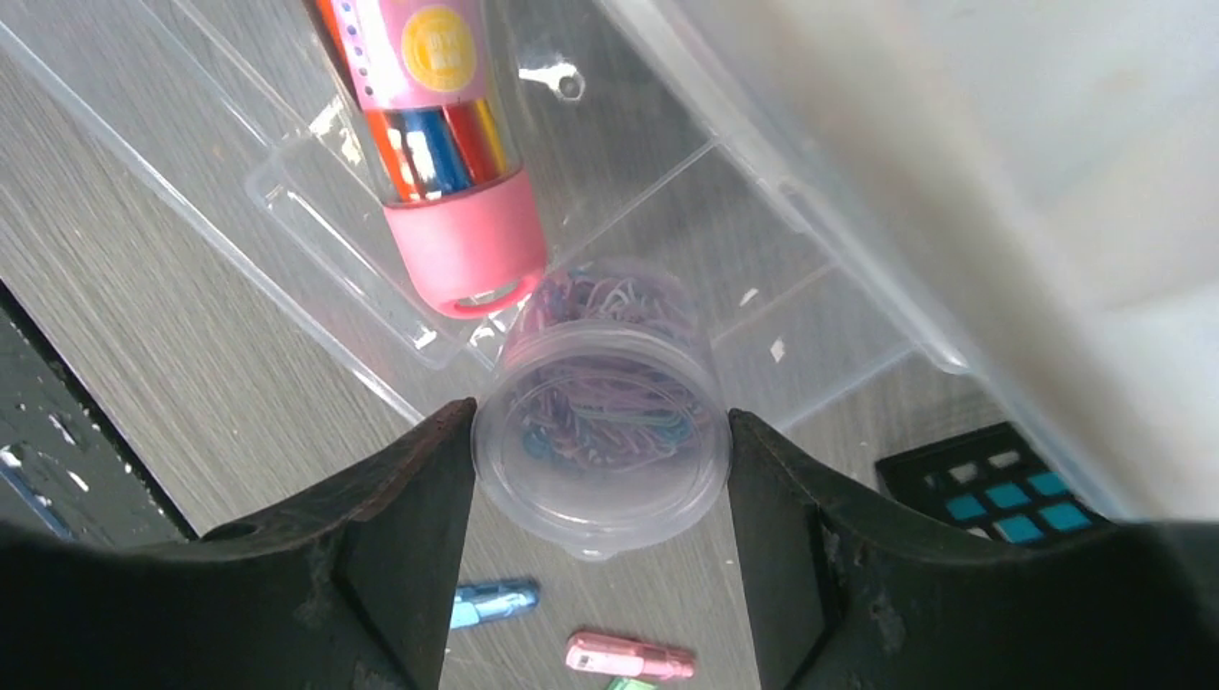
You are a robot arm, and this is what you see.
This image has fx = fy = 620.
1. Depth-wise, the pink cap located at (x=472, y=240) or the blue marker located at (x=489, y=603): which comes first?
Looks like the pink cap.
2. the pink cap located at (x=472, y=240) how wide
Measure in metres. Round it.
0.04 m, roughly.
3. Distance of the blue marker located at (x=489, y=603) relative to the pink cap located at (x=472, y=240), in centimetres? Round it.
Roughly 27 cm.
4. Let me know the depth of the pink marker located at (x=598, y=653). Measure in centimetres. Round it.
The pink marker located at (x=598, y=653) sits about 39 cm away.
